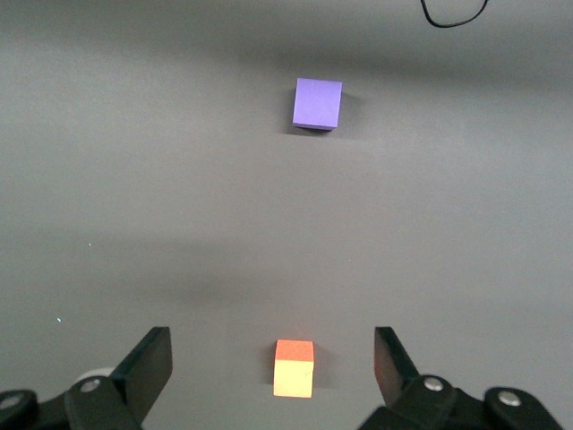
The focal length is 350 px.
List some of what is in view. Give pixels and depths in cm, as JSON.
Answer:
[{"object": "purple block", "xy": [316, 103], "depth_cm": 47.0}, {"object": "orange block", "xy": [294, 368], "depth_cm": 53.0}]

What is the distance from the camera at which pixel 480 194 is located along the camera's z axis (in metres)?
0.542

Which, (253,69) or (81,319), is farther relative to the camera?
(81,319)

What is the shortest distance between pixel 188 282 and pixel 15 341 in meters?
0.331

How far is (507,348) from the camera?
22.82 inches

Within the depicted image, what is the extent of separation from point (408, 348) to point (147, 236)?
0.475 metres

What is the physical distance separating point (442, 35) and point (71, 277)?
27.72 inches

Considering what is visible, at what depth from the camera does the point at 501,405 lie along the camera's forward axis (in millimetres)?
93

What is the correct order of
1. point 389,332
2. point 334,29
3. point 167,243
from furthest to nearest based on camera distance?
1. point 167,243
2. point 334,29
3. point 389,332

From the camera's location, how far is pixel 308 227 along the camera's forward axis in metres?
0.556

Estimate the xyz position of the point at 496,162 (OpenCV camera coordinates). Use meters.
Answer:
(0.322, -0.083, 0.533)

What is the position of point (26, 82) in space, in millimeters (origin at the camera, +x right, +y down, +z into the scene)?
(-407, -207, 532)

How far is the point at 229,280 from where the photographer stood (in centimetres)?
57.3

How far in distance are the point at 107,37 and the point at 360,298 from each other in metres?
0.568

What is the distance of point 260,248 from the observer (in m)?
0.563

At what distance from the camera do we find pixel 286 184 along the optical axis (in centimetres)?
54.7

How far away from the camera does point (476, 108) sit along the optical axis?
522 millimetres

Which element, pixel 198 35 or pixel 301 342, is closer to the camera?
pixel 198 35
